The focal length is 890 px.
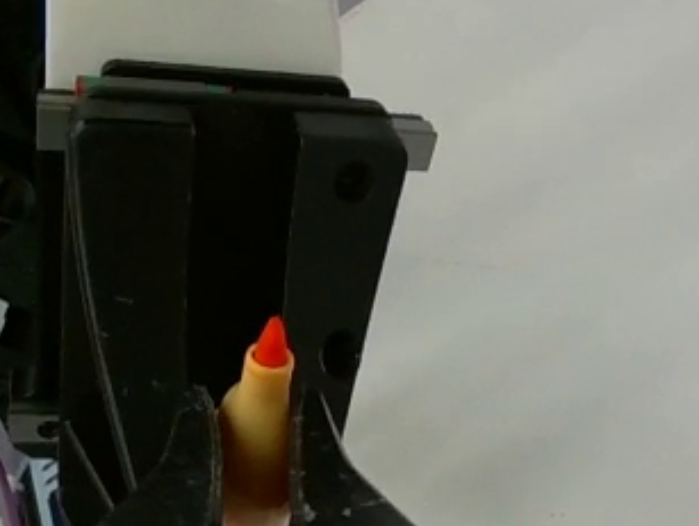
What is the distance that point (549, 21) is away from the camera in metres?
0.594

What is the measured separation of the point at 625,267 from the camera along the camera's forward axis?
18.46 inches

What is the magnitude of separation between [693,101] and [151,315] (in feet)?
1.425

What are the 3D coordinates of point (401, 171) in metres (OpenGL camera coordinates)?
(0.009, 0.016, -0.164)

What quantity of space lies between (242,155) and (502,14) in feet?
1.606

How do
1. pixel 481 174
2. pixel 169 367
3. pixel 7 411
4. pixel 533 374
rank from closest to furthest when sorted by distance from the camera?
pixel 169 367, pixel 7 411, pixel 533 374, pixel 481 174

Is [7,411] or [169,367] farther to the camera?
[7,411]

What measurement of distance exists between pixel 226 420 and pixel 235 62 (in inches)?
2.94

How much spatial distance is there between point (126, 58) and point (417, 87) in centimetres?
45.4

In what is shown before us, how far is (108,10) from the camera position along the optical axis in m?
0.163

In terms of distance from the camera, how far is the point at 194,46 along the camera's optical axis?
0.554ft

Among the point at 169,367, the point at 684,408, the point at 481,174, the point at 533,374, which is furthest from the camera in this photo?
the point at 481,174

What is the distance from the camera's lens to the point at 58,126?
0.162 meters

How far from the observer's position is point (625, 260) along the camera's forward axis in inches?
18.53

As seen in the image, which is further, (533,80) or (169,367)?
(533,80)

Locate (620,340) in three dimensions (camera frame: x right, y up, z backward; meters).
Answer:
(0.132, -0.038, -0.446)

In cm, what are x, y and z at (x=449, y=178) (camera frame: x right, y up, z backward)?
(6.0, 5.1, -54.9)

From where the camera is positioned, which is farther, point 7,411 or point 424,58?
point 424,58

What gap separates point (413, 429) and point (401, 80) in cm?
26.1

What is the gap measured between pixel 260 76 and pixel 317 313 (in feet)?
0.153

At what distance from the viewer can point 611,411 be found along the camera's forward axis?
1.401ft

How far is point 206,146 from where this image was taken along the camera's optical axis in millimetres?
162

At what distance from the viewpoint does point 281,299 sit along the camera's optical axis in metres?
0.169
